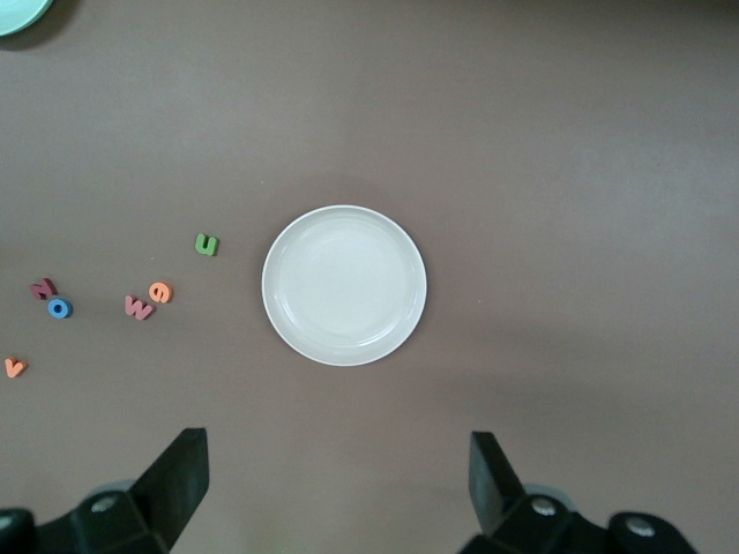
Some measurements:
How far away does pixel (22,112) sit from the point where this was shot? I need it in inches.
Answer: 20.9 in
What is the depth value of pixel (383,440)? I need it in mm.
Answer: 600 mm
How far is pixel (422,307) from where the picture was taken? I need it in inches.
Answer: 21.5 in
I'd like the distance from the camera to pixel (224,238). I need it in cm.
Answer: 55.6 cm
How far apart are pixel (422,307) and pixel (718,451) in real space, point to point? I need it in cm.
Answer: 45.5 cm
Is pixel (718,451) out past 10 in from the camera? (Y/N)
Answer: Y
